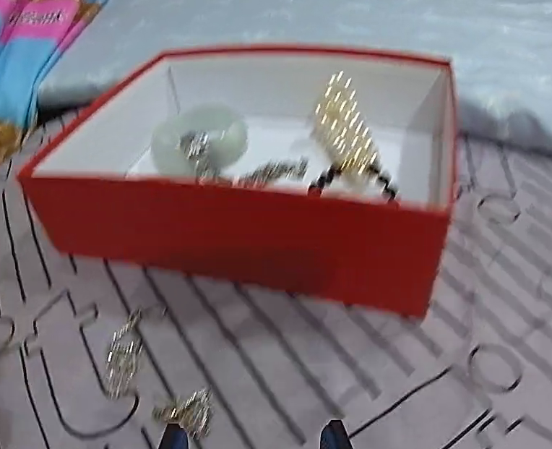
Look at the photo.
The depth of point <204, 209> is 8 inches.
Point <345, 152> has a depth from the camera of 11 inches.
The nearer to the camera, of point <290, 167> and point <76, 348>, is point <76, 348>.
For point <251, 224> versus point <541, 193>, the deeper object is point <541, 193>.
The z-distance from the camera to point <124, 40> is 19 inches.
